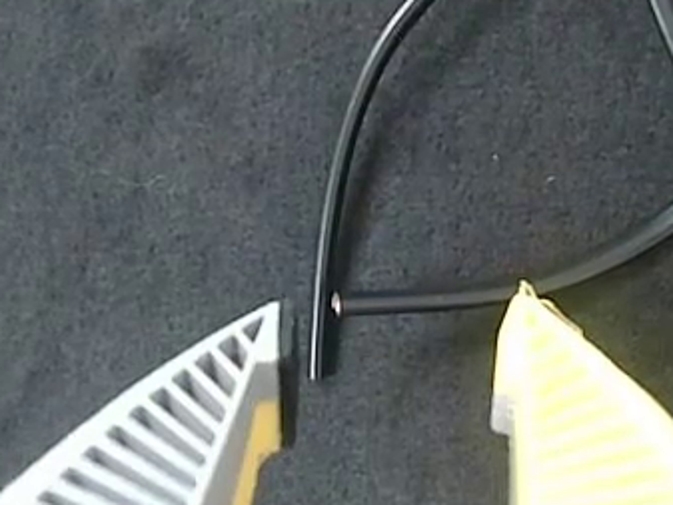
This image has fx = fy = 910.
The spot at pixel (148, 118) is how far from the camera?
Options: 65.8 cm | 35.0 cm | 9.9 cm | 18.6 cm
18.6 cm
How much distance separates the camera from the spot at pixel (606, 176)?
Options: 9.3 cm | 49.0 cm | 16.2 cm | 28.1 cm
16.2 cm
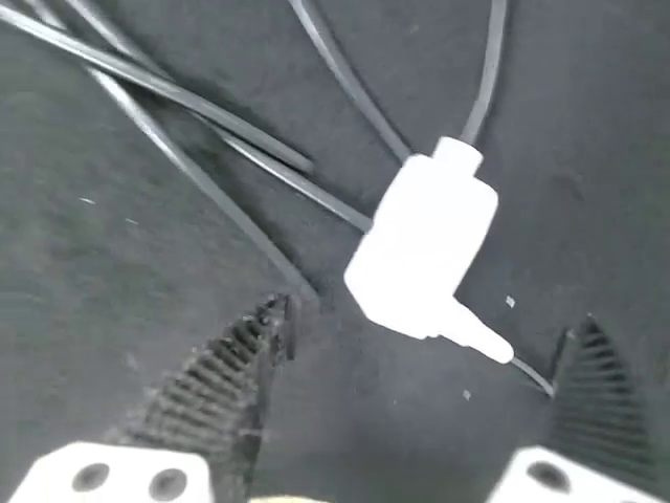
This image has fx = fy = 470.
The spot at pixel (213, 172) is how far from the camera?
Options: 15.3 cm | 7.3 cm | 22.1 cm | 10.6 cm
15.3 cm
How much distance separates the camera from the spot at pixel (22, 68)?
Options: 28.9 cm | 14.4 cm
14.4 cm
